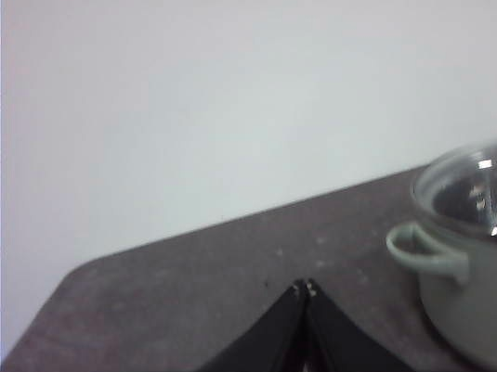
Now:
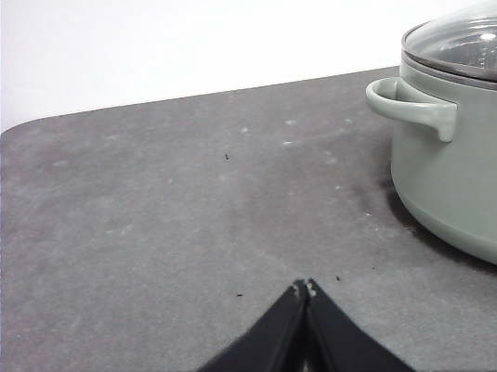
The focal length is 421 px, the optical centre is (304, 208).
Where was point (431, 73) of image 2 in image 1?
[440, 226]
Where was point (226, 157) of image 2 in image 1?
[265, 284]
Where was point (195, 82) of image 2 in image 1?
[231, 207]
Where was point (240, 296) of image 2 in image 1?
out of view
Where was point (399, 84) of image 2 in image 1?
[415, 232]
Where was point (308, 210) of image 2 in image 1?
hidden
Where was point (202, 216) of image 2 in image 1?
hidden
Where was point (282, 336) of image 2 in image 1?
on the gripper
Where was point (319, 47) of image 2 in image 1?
[338, 163]
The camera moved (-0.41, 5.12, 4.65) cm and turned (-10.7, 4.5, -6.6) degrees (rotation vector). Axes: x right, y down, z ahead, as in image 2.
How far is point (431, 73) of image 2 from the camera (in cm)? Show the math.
In image 1: (440, 226)
Lens distortion: small
Without the rotation = (440, 226) rotated by (10.7, -4.5, 6.6) degrees = (407, 161)
Shift in y = 161 - 73 = 88 px
Pixels from centre = 161 - 208 = -47 px
Depth = (focal length * move down - pixels from centre * move ahead) / shift = (421 * 5.12 - (-47) * 4.65) / 88 = (2155.52 - (-218.55)) / 88 = 2374.07 / 88 = 27.0 cm
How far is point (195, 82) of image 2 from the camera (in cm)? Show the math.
In image 1: (231, 207)
Lens distortion: small
Without the rotation = (231, 207) rotated by (10.7, -4.5, 6.6) degrees = (200, 116)
Shift in y = 116 - 82 = 34 px
Pixels from centre = 116 - 208 = -92 px
Depth = (focal length * move down - pixels from centre * move ahead) / shift = (421 * 5.12 - (-92) * 4.65) / 34 = (2155.52 - (-427.8)) / 34 = 2583.32 / 34 = 76.0 cm
